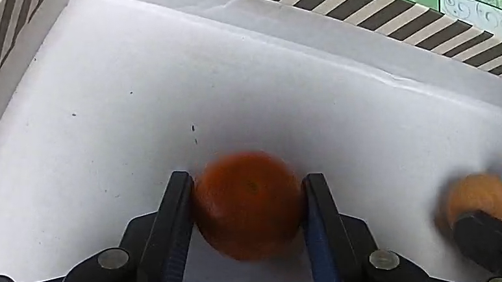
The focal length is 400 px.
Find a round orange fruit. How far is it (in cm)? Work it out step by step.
Position in the image: (248, 201)
Edges: (248, 152), (248, 260)
Apparent size = 260 − 152 = 108 px
Physical size ≈ 3.1 cm
Depth = focal length × physical size / apparent size = 400 × 3.1 / 108 = 11.5 cm
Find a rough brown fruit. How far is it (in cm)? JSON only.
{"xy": [478, 192], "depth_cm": 11.7}
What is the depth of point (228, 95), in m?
0.147
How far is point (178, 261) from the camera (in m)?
0.091
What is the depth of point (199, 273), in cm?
11.7
